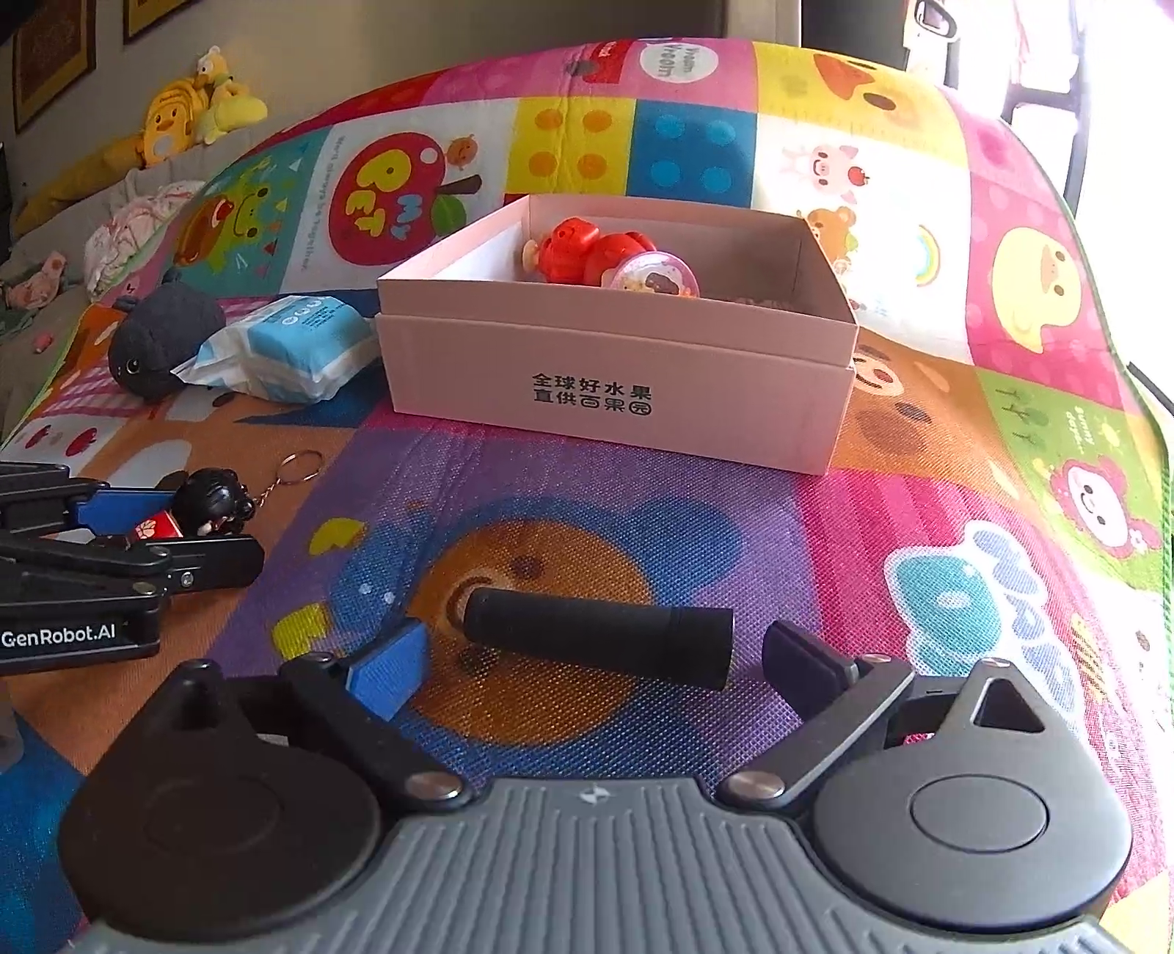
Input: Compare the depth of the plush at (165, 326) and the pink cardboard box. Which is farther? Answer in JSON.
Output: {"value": "plush"}
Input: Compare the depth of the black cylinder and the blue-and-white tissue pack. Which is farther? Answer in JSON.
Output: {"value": "blue-and-white tissue pack"}
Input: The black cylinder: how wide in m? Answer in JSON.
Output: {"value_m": 0.018}
